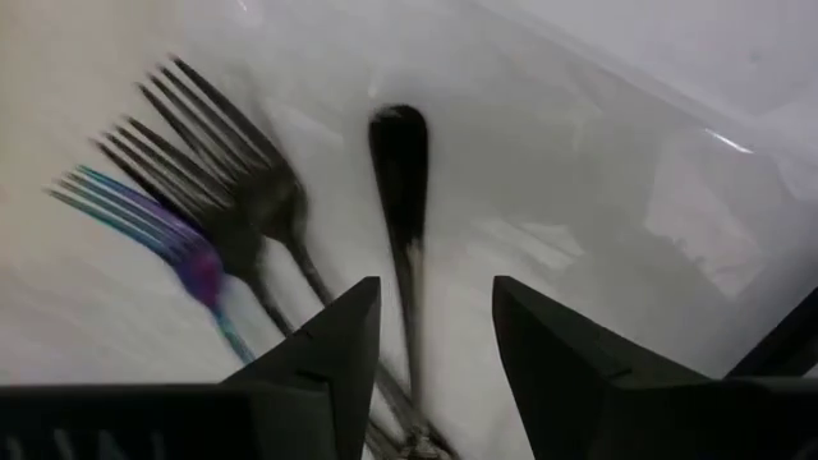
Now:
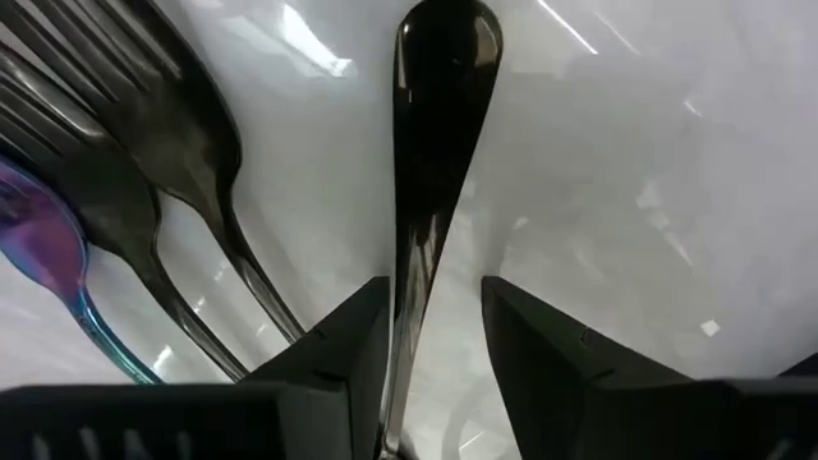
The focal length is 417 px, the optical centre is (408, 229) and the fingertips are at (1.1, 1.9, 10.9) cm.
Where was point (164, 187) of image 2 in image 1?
[265, 232]
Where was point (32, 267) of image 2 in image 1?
[194, 292]
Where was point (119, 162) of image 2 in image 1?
[240, 218]
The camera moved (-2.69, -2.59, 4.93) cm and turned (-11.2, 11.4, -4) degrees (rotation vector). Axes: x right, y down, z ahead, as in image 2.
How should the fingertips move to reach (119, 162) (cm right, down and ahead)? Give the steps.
Same point in image 1: (240, 218)
Lens distortion: small
Without the rotation = (240, 218) rotated by (11.2, -11.4, 4) degrees = (131, 112)
Parallax in y = 112 - 162 = -50 px
Pixels from centre = 112 - 229 = -117 px
Depth = (focal length · move down - pixels from centre · move ahead) / parallax = (417 · (-2.59) - (-117) · 4.93) / (-50) = (-1080.03 - (-576.81)) / (-50) = -503.22 / (-50) = 10.1 cm
Right of the camera = (x - centre x) · depth / focal length = (119 - 408) · 10.1 / 417 = -7.0 cm
Down from the camera = (y - centre y) · depth / focal length = (162 - 229) · 10.1 / 417 = -1.6 cm
Offset = (right, down, depth) - fingertips = (-7.0, -1.6, 10.1) - (1.1, 1.9, 10.9) = (-8.1, -3.5, -0.8) cm
Between the fingers? no
